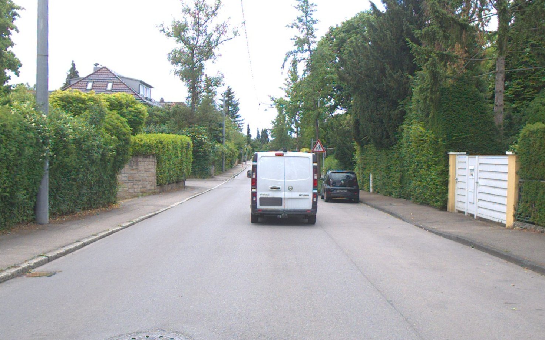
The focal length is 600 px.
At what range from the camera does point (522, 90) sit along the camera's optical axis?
39205 mm

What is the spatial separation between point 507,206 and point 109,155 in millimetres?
11966

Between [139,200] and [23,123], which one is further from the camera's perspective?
[139,200]

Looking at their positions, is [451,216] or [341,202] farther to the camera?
[341,202]

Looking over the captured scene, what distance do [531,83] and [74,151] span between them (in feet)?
106

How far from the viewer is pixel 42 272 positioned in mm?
9335

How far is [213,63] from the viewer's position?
59.6 m

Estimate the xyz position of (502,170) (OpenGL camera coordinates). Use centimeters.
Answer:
(651, 0, -1686)

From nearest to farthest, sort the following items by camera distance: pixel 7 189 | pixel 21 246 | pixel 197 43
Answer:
1. pixel 21 246
2. pixel 7 189
3. pixel 197 43

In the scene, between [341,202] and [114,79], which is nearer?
[341,202]

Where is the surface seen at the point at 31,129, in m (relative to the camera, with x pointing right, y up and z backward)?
(-5.17, 0.83, -12.97)

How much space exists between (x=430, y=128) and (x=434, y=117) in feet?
1.96

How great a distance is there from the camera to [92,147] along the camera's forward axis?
57.2ft

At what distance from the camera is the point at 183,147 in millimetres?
37606

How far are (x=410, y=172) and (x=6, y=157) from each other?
1797cm

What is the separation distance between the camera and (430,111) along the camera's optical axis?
22650mm

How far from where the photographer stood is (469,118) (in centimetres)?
2064

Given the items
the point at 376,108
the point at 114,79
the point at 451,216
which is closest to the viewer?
the point at 451,216

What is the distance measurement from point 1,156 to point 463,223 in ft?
39.3

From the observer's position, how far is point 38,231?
1332cm

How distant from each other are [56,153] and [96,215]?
118 inches

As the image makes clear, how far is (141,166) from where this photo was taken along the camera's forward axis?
29.7m

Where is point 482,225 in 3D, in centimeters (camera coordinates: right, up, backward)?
(565, -144, -1601)
